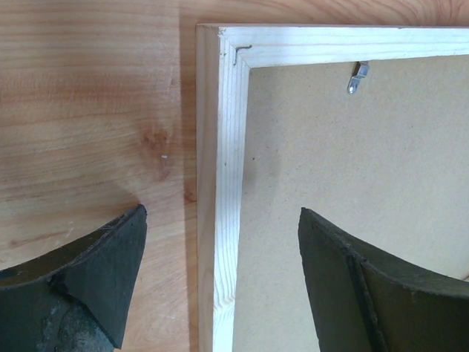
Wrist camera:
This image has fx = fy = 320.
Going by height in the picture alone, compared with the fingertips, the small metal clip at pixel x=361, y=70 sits higher.
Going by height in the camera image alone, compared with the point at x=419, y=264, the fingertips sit higher.
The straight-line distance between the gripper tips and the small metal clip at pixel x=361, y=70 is 107 millimetres.
